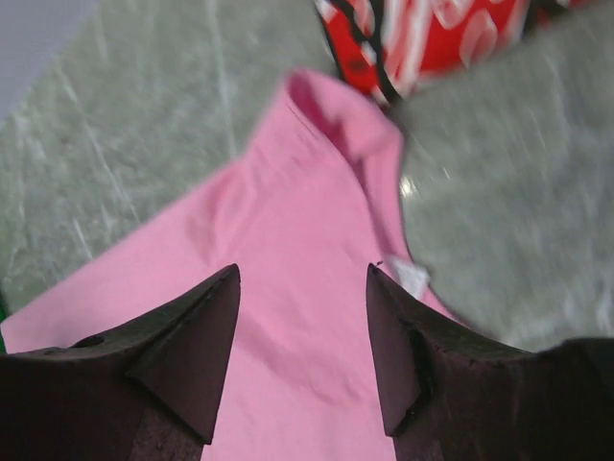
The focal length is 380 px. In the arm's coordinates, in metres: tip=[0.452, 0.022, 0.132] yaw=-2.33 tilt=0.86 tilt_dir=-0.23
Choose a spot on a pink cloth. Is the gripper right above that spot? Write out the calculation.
Pink cloth: pixel (303, 211)
Spot straight below the gripper: (399, 231)
Error right in the picture ≈ -0.073 m
Error up in the picture ≈ 0.009 m
Picture right, in the arm's axes = (cos(yaw), sin(yaw)) = (cos(-2.33), sin(-2.33)) = (-0.688, -0.725)
Picture up, in the arm's axes = (-sin(yaw), cos(yaw)) = (0.725, -0.688)
Move = error right × picture right + error up × picture up = -0.073 × (-0.688, -0.725) + 0.009 × (0.725, -0.688) = (0.057, 0.047) m
Goal = tip + move = (0.452, 0.022) + (0.057, 0.047) = (0.509, 0.069) m
Length of the move = √(0.057² + 0.047²) = 0.074 m
Lined up (within 0.02 m)? 0.074 ≥ 0.02, so no
